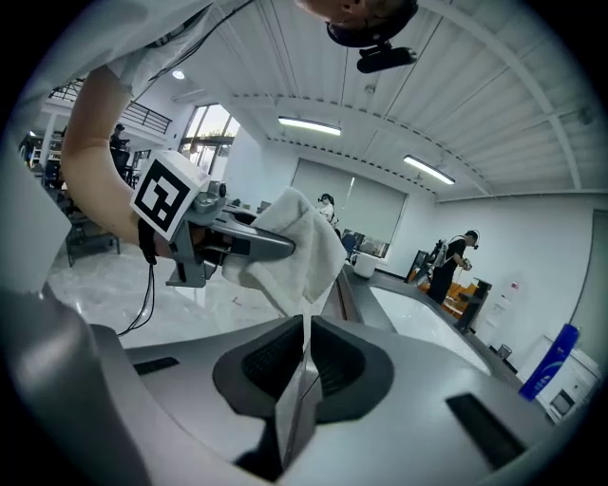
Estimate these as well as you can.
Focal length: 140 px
(1) Would you say the spot at pixel [395, 178] or the spot at pixel [203, 140] is farther from the camera?
Solution: The spot at pixel [203, 140] is deeper.
(2) The spot at pixel [372, 172]: how much farther than the spot at pixel [358, 150], in cm?
Solution: 68 cm.
(3) Estimate the real-world distance between the spot at pixel [203, 140] and the spot at pixel [395, 178]. (in cm)
Solution: Somewhere around 793 cm.
(4) So how far is the spot at pixel [274, 159] from the spot at pixel [372, 172], in cm?
Solution: It's about 329 cm.
(5) what is distance of the spot at pixel [313, 154] to the camera
(in cm)
Solution: 421 cm from the camera.
(6) What distance is the spot at pixel [274, 159] from the camera at, in cm?
Solution: Its depth is about 438 cm.
